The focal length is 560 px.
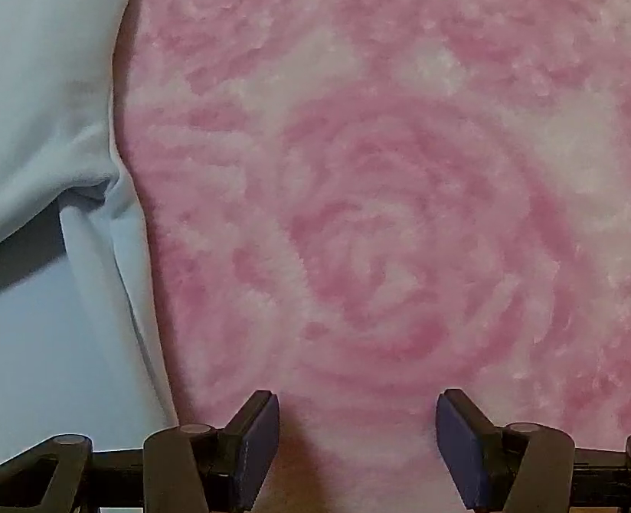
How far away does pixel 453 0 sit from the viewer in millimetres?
224

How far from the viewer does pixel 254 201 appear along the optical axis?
0.651 ft

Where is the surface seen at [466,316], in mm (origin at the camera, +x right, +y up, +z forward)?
(48, -19, 176)

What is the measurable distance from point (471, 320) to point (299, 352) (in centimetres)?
5.5

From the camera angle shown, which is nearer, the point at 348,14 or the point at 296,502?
the point at 296,502

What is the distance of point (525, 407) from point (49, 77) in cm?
22.4

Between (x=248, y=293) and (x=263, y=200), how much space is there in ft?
0.112

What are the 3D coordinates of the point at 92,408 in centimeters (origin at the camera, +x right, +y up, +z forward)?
(-7.1, -4.8, 16.9)

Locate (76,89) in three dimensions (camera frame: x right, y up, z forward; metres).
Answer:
(-0.099, 0.068, 0.214)

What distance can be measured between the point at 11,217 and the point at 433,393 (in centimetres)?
15.9

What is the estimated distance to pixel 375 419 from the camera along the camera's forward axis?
0.549 ft

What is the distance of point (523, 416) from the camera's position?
16.1cm

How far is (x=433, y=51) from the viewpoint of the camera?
0.215 metres

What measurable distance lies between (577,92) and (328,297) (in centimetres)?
12.6

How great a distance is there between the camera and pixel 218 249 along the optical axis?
7.62 inches

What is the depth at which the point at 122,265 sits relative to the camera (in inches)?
7.34

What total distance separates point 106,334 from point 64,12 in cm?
15.9

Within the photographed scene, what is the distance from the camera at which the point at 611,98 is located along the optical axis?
0.199 metres

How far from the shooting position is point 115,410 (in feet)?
0.550
